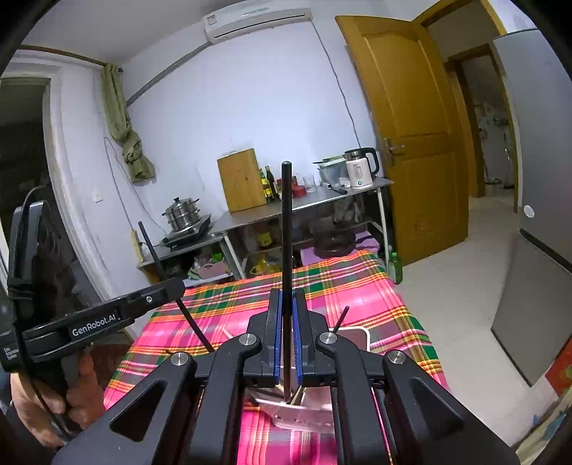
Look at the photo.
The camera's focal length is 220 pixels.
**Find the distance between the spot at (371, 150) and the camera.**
It's about 1.150 m away.

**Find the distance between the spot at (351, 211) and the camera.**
It's about 1.551 m away.

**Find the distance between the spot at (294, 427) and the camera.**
It's about 0.237 m away.

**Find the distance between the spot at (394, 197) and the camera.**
It's about 1.334 m away.

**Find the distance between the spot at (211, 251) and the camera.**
It's about 1.408 m away.

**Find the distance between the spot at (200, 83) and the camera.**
It's about 1.334 m away.

